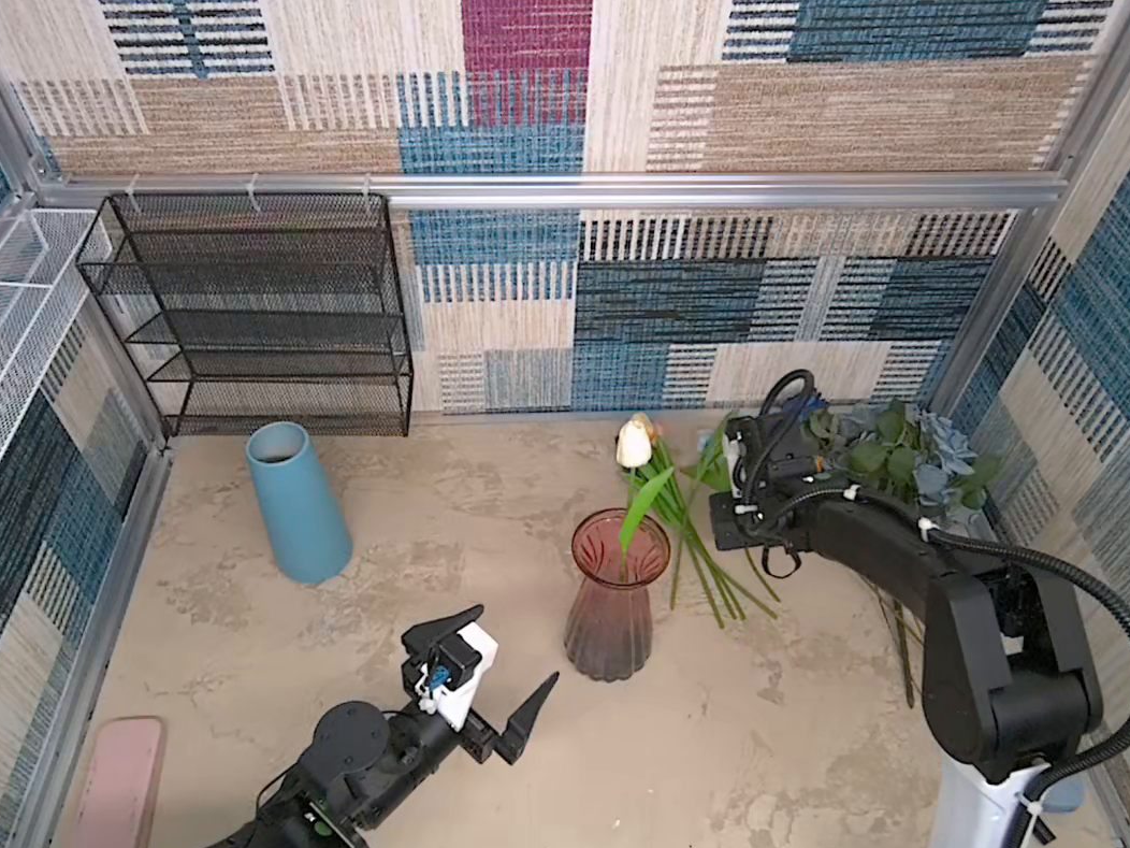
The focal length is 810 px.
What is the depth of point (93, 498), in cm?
110.0
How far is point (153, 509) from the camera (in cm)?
114.6
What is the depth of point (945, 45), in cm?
87.5
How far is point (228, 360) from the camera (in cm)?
118.0
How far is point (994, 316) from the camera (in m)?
1.126
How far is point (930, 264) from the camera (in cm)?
110.2
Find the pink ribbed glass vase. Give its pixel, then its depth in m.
(611, 640), 1.022 m
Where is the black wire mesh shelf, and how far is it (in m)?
(241, 311), 1.124 m
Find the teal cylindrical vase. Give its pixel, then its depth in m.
(305, 528), 0.974 m
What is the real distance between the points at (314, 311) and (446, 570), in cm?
40.3
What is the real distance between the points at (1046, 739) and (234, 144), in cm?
96.4
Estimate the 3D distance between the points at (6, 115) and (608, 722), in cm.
94.0
